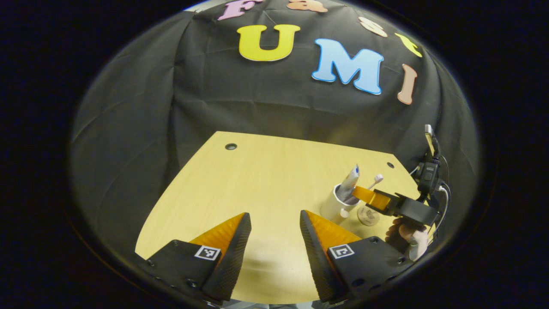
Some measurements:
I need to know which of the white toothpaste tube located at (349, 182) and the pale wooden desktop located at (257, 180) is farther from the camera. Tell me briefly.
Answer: My answer is the pale wooden desktop.
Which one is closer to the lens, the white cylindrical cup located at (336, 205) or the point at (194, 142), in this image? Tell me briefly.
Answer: The white cylindrical cup located at (336, 205) is closest.
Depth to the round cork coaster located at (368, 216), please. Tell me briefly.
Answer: 32.2 cm or so.
